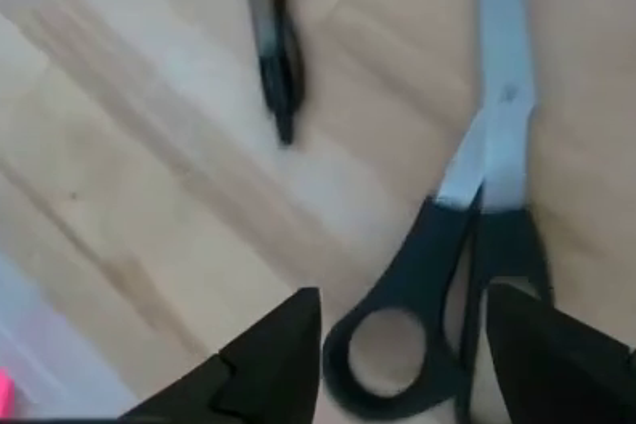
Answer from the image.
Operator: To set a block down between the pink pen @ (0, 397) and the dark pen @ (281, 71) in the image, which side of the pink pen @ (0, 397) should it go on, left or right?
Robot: Right.
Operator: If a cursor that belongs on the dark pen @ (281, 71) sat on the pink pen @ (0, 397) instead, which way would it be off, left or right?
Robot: Left.
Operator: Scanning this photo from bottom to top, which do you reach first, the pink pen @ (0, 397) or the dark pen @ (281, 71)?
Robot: The pink pen.
